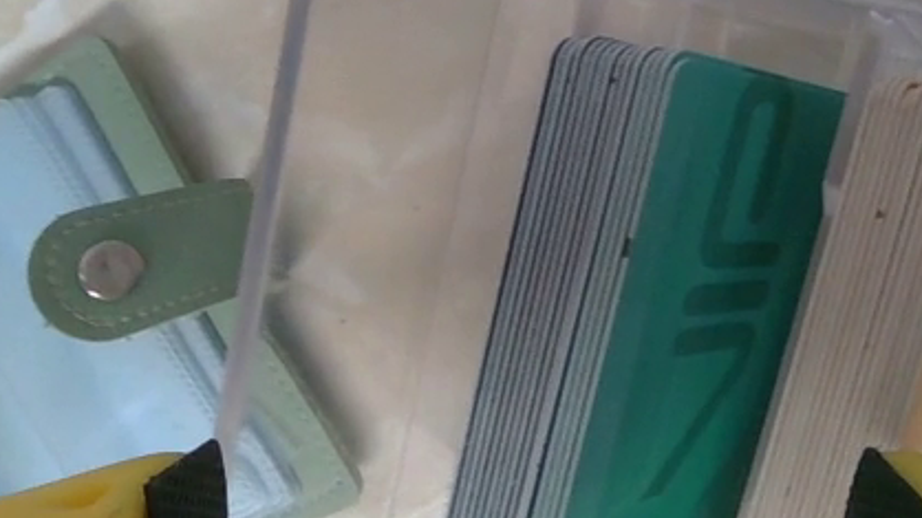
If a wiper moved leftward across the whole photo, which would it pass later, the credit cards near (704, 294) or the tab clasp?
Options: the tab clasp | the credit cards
the tab clasp
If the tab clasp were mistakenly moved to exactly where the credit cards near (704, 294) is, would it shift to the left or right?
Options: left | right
right
